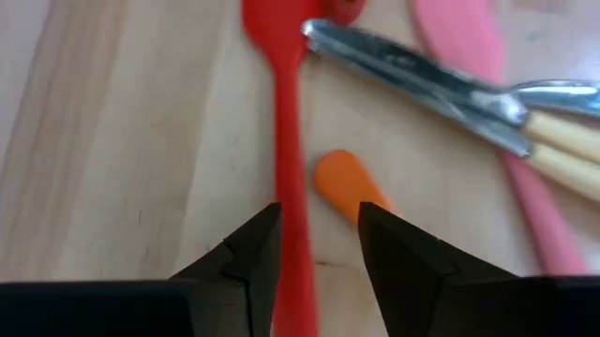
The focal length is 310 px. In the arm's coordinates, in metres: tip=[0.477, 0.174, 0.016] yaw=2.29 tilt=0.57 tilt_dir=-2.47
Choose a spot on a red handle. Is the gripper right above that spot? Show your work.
Red handle: at (291, 168)
Going straight down, the gripper lands at: (321, 221)
Gap right in the picture ≈ -0.013 m
Gap up in the picture ≈ 0.020 m
Picture right, in the arm's axes = (cos(yaw), sin(yaw)) = (cos(2.29), sin(2.29)) = (-0.659, 0.752)
Picture up, in the arm's axes = (-sin(yaw), cos(yaw)) = (-0.752, -0.659)
Move = gap right * picture right + gap up * picture up = -0.013 * (-0.659, 0.752) + 0.020 * (-0.752, -0.659) = (-0.006, -0.023) m
Target = tip + move = (0.477, 0.174) + (-0.006, -0.023) = (0.471, 0.151) m
Length of the move = sqrt((-0.006)^2 + (-0.023)^2) = 0.024 m
Lined up (within 0.02 m)? 0.024 >= 0.02, so no
